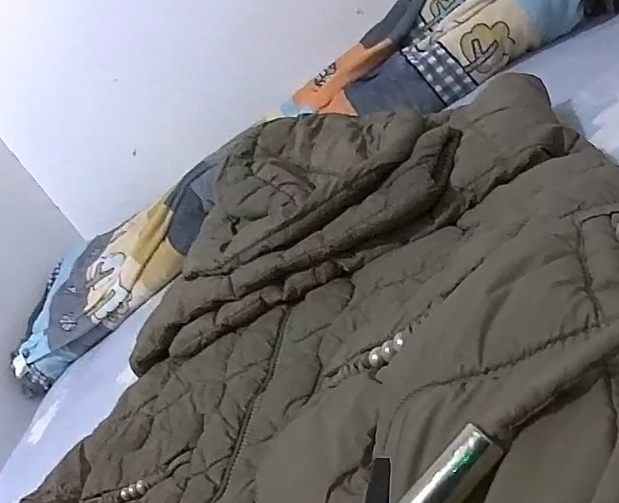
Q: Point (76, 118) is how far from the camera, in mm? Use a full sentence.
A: The distance from the camera to point (76, 118) is 1373 mm.
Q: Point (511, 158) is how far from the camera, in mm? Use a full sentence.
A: The distance from the camera to point (511, 158) is 323 mm.
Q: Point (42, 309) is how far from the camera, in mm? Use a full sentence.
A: The distance from the camera to point (42, 309) is 1190 mm.
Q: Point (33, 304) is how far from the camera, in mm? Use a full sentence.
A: The distance from the camera to point (33, 304) is 1279 mm.
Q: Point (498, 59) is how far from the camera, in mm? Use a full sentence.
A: The distance from the camera to point (498, 59) is 692 mm.
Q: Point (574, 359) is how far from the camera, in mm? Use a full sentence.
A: The distance from the camera to point (574, 359) is 74 mm.
